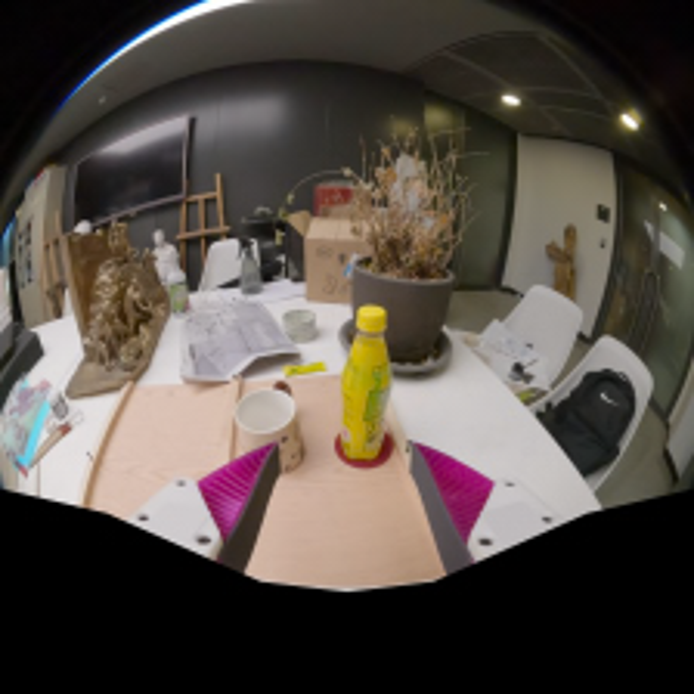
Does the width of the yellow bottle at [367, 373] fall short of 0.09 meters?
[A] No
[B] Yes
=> [B] Yes
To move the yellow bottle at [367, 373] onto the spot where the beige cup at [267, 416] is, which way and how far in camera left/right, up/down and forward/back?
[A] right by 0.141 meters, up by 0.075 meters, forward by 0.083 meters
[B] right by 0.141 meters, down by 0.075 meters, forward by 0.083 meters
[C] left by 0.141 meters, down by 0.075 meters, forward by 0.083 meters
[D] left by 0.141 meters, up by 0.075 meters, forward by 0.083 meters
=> [C] left by 0.141 meters, down by 0.075 meters, forward by 0.083 meters
